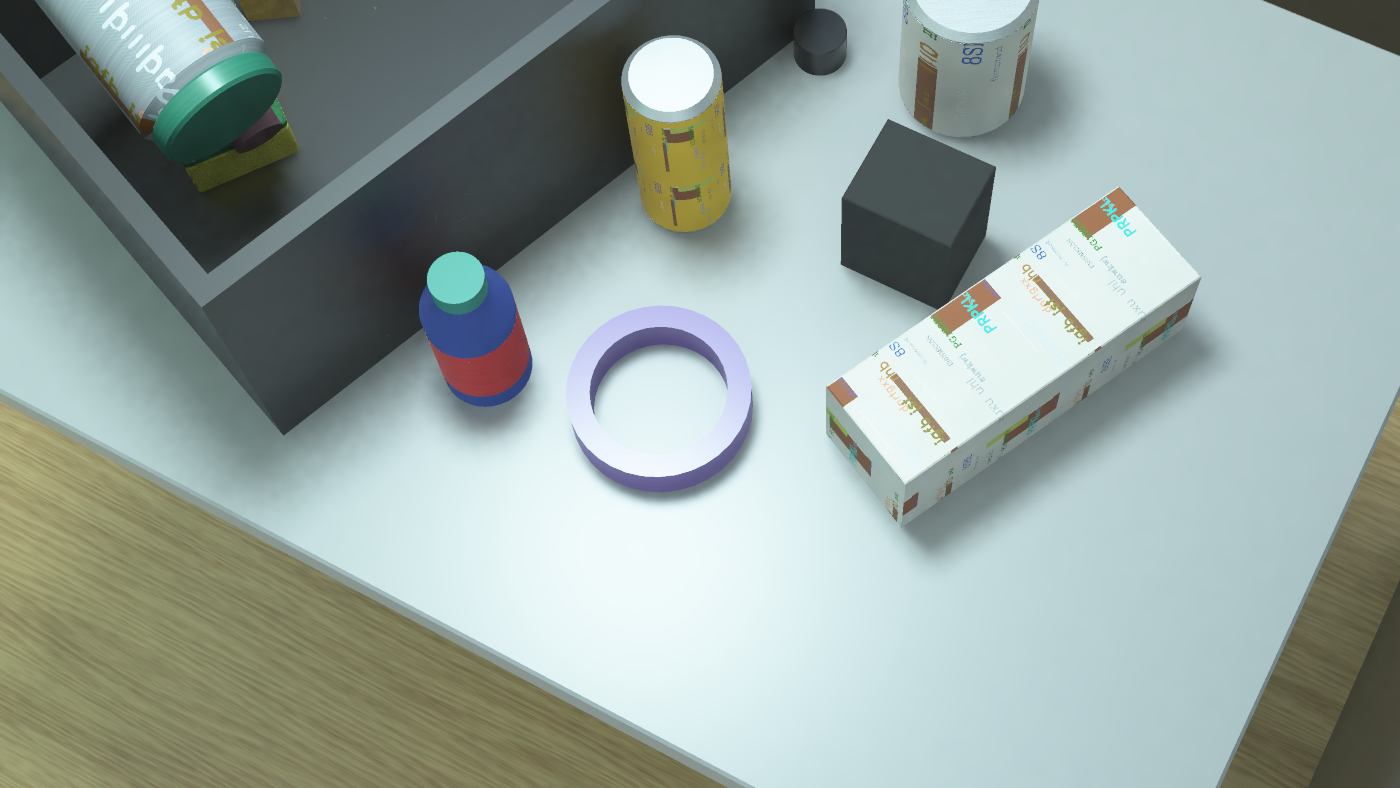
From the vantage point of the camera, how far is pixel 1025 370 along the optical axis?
3.640 ft

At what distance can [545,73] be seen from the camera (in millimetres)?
1101

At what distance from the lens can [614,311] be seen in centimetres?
121.2

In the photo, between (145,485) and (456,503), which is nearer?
(456,503)

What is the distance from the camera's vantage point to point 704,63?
3.662 ft

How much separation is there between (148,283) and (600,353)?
0.275 m

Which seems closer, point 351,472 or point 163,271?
point 163,271

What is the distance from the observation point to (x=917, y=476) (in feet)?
3.581

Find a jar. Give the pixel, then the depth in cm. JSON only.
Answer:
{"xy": [174, 67], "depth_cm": 109.7}

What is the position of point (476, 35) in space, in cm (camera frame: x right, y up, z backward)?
(-13.5, 21.7, -128.5)

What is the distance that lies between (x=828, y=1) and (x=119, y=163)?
43.5 cm

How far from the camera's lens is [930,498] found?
44.92 inches

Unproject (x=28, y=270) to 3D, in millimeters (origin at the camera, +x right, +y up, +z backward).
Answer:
(-393, 72, -1243)

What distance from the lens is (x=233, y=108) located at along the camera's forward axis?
44.51 inches

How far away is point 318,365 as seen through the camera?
1.162 metres

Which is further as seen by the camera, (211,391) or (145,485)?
(145,485)

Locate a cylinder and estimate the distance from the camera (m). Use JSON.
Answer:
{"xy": [820, 41], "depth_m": 1.245}

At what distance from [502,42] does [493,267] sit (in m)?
0.152

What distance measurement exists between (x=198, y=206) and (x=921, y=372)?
445 millimetres
